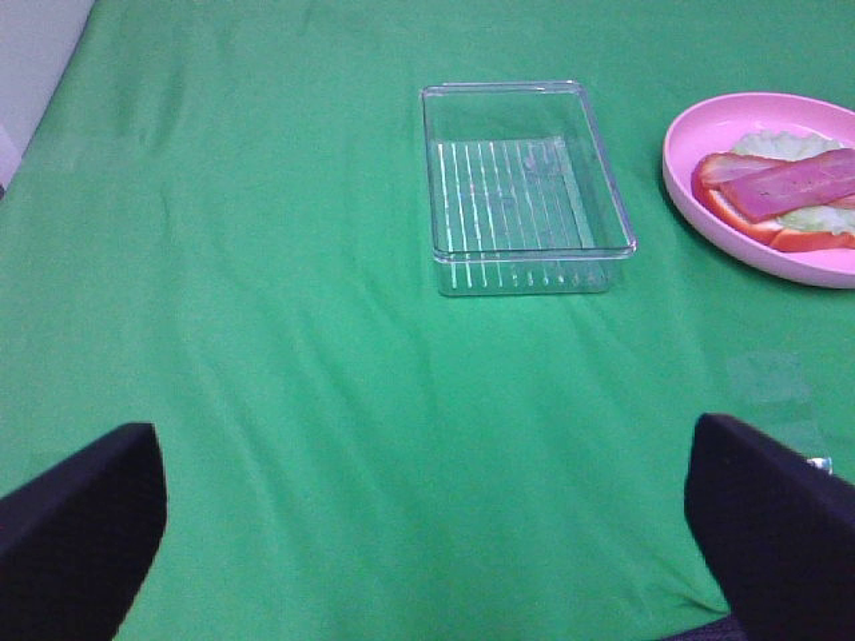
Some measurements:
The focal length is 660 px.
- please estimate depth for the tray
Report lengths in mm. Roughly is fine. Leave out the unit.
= 430
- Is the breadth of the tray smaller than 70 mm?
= No.
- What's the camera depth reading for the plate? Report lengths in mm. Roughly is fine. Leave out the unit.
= 466
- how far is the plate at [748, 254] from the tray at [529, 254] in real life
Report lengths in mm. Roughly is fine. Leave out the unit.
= 163
